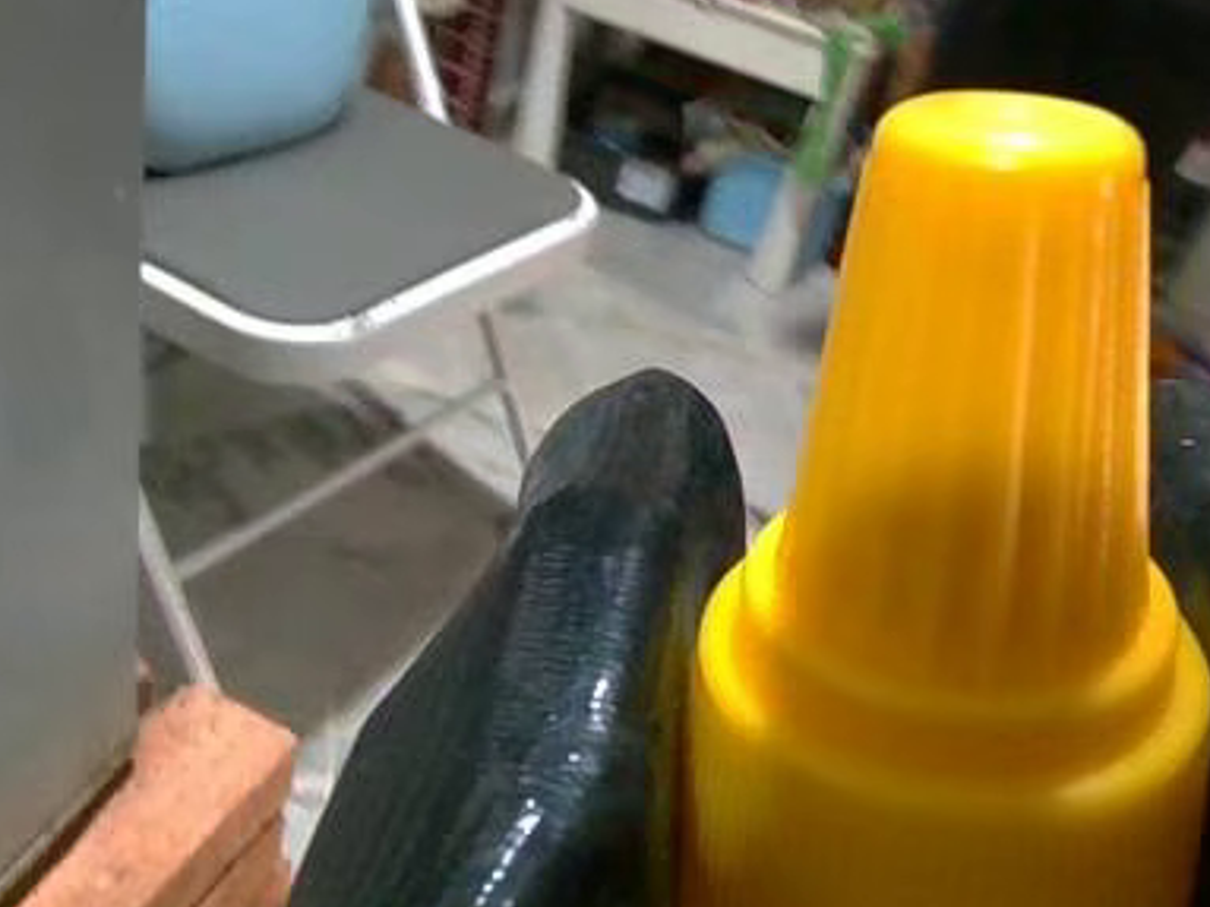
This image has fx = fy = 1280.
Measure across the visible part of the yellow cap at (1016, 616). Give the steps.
Actual size ≈ 2.5 cm
Edges: (714, 595), (1186, 629)
Apparent size = √((1186 - 714)² + (629 - 595)²) = 473 px
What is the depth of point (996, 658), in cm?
6.1
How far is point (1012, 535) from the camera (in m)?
0.06
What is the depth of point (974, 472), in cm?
6.0
